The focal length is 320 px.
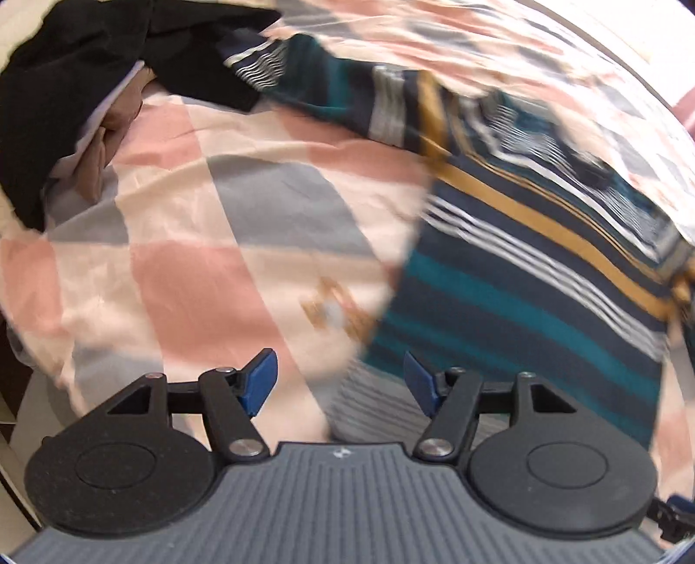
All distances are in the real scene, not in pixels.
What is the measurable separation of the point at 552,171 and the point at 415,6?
520 millimetres

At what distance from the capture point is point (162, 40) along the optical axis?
310 mm

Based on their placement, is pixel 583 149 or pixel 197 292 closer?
pixel 197 292

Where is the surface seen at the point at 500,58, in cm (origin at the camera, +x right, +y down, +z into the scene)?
(32.4, -45.4, 49.9)

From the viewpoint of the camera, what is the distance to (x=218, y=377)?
92 millimetres

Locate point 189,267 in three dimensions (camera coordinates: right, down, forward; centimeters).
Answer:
(-14.8, -1.0, 28.7)

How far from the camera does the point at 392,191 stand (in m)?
0.349

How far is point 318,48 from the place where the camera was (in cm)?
38.9

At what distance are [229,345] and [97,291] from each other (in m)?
0.167

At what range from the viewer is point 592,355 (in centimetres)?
28.5

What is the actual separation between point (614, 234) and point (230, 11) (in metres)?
0.713

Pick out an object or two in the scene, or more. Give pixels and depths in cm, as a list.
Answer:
- bedspread (195, 226): 30.1 cm

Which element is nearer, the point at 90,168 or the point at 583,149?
the point at 90,168

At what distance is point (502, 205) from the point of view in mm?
350

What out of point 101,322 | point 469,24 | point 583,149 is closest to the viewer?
point 101,322

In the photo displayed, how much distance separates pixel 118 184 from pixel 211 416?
356 millimetres

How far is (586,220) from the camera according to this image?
14.06 inches

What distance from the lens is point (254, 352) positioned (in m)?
0.273
